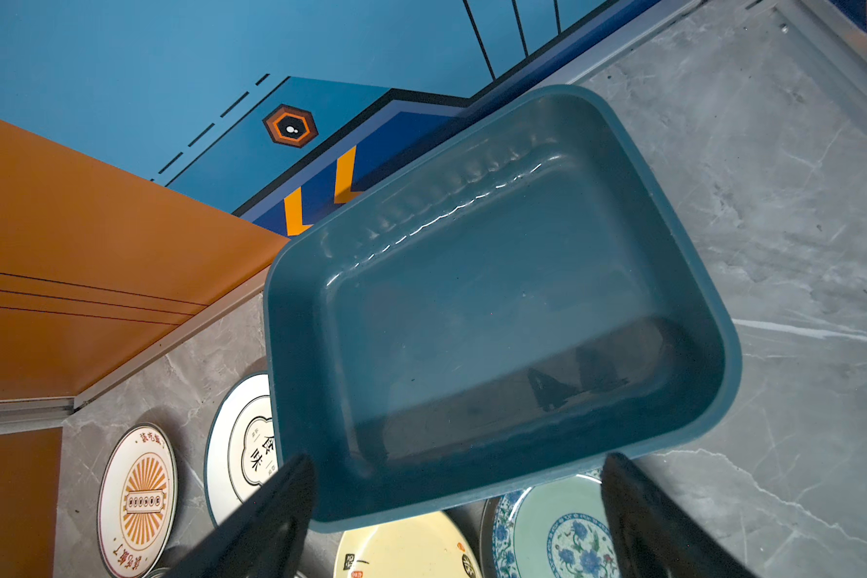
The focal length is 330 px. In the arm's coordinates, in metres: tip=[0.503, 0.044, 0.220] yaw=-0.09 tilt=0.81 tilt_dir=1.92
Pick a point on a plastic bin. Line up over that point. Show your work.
Plastic bin: pixel (273, 354)
Going straight down, the gripper lands at: (551, 404)
Offset right in the picture ≈ -0.246 m
Offset up in the picture ≈ 0.041 m
Picture right, in the arm's axes = (cos(yaw), sin(yaw)) = (cos(-0.09), sin(-0.09)) = (0.996, -0.090)
Picture up, in the arm's axes = (-sin(yaw), cos(yaw)) = (0.090, 0.996)
Move = offset right * picture right + offset up * picture up = -0.246 * (0.996, -0.090) + 0.041 * (0.090, 0.996) = (-0.241, 0.063) m
Goal = tip + move = (0.503, 0.044) + (-0.241, 0.063) = (0.262, 0.107) m
Distance to move = sqrt((-0.241)^2 + 0.063^2) = 0.249 m
Lined up already (within 0.02 m)? 0.249 >= 0.02, so no
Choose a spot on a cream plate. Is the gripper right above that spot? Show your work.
Cream plate: pixel (404, 551)
Going straight down, the gripper lands at: (551, 404)
Offset right in the picture ≈ -0.139 m
Offset up in the picture ≈ -0.124 m
Picture right, in the arm's axes = (cos(yaw), sin(yaw)) = (cos(-0.09), sin(-0.09)) = (0.996, -0.090)
Picture up, in the arm's axes = (-sin(yaw), cos(yaw)) = (0.090, 0.996)
Move = offset right * picture right + offset up * picture up = -0.139 * (0.996, -0.090) + (-0.124) * (0.090, 0.996) = (-0.150, -0.111) m
Goal = tip + move = (0.503, 0.044) + (-0.150, -0.111) = (0.353, -0.067) m
Distance to move = sqrt((-0.150)^2 + (-0.111)^2) = 0.187 m
Lined up (within 0.02 m)? 0.187 >= 0.02, so no
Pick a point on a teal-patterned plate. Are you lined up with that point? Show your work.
Teal-patterned plate: pixel (556, 536)
Going straight down, the gripper lands at: (551, 404)
Offset right in the picture ≈ -0.004 m
Offset up in the picture ≈ -0.093 m
Picture right, in the arm's axes = (cos(yaw), sin(yaw)) = (cos(-0.09), sin(-0.09)) = (0.996, -0.090)
Picture up, in the arm's axes = (-sin(yaw), cos(yaw)) = (0.090, 0.996)
Move = offset right * picture right + offset up * picture up = -0.004 * (0.996, -0.090) + (-0.093) * (0.090, 0.996) = (-0.012, -0.092) m
Goal = tip + move = (0.503, 0.044) + (-0.012, -0.092) = (0.491, -0.048) m
Distance to move = sqrt((-0.012)^2 + (-0.092)^2) = 0.093 m
Lined up (within 0.02 m)? 0.093 >= 0.02, so no
